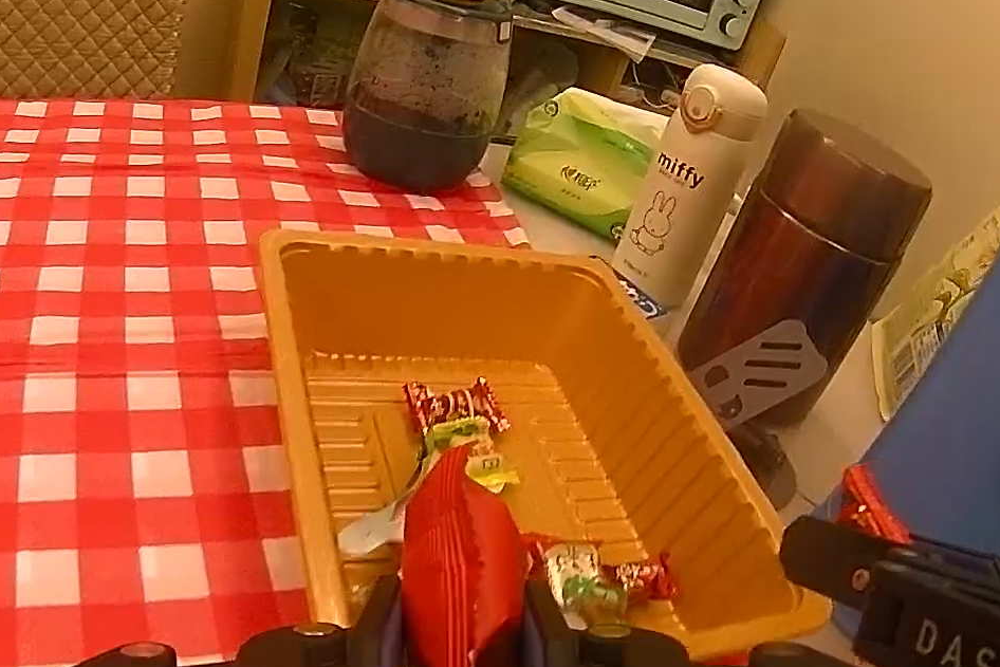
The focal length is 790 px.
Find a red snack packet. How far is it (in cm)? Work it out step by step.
Pixel: (465, 557)
Edge pixels: (404, 591), (523, 594)
Apparent span = sqrt((523 - 404)**2 + (594 - 591)**2) = 119 px
Real span ~ 2.0 cm
Depth = focal length * real span / apparent span = 790 * 2.0 / 119 = 13.3 cm
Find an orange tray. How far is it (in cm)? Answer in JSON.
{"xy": [624, 462], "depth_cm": 42.1}
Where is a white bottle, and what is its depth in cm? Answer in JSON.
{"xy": [695, 175], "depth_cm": 53.0}
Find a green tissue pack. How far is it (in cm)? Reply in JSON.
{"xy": [582, 151], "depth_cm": 65.5}
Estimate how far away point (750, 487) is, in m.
0.352
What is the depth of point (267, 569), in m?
0.327
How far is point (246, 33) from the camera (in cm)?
108.0
